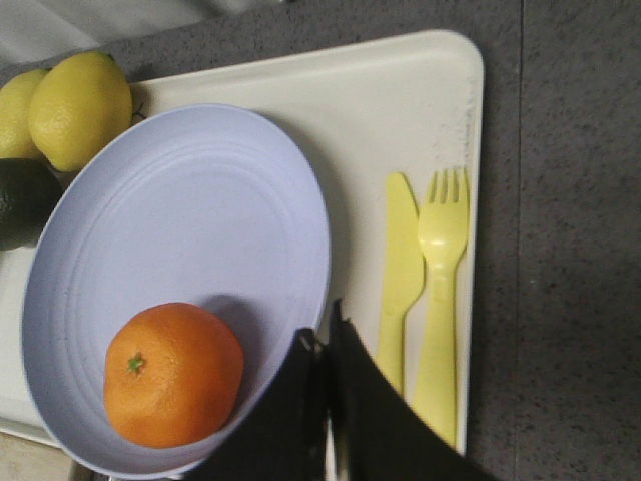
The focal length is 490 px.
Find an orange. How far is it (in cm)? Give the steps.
Position in the image: (174, 365)
Opposite edges: (174, 303), (174, 446)
Size in pixels = 446 - 303 = 143 px
Real size: about 6.7 cm
Distance from the camera = focal length * real size / size in pixels = 490 * 6.7 / 143 = 23.0 cm
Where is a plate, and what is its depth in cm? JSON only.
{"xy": [198, 209], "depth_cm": 33.4}
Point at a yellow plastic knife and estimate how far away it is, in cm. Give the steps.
Position in the image: (404, 278)
Opposite edges: (383, 282), (423, 285)
Size in pixels = sqrt((423 - 383)^2 + (285 - 282)^2) = 40 px
Real size: about 2.2 cm
Distance from the camera = focal length * real size / size in pixels = 490 * 2.2 / 40 = 26.9 cm
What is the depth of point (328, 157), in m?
0.305
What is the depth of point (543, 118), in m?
0.262
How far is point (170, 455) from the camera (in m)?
0.255
